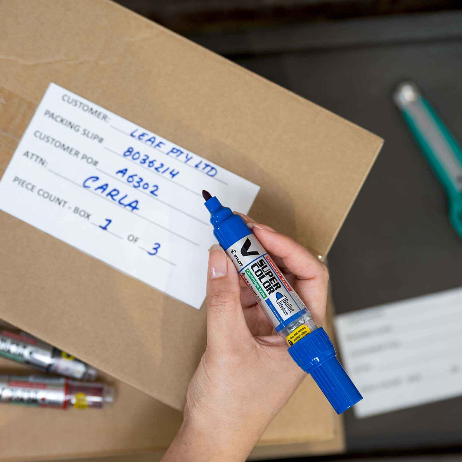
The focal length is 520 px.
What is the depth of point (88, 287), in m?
0.32
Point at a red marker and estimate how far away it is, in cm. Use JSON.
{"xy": [15, 389], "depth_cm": 35.5}
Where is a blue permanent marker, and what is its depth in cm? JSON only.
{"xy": [282, 305], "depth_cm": 28.4}
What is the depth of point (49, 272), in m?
0.32
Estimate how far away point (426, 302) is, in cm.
47.1
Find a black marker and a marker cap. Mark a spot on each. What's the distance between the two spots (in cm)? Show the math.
Black marker: pixel (2, 341), depth ≈ 35.4 cm
Marker cap: pixel (325, 369), depth ≈ 28.4 cm
Difference across the image ≈ 19.9 cm
Depth difference = 35.4 − 28.4 = 7.0 cm
Straight-line distance = √(difference across the image² + depth difference²) = √(19.9² + 7.0²) = 21.1 cm
